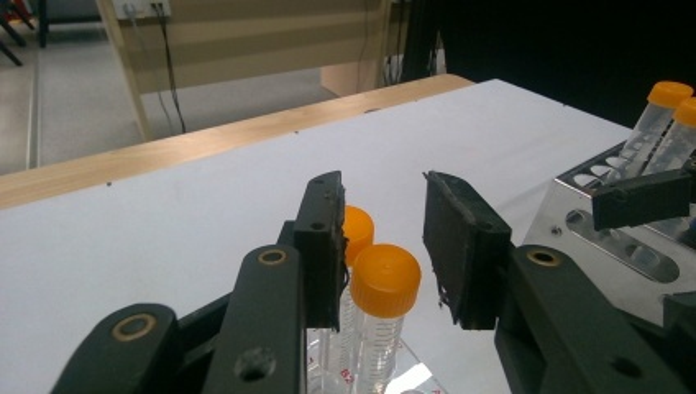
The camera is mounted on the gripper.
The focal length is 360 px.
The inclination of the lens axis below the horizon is 37 degrees.
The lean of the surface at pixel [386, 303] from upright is 11 degrees.
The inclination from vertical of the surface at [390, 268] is 86 degrees.
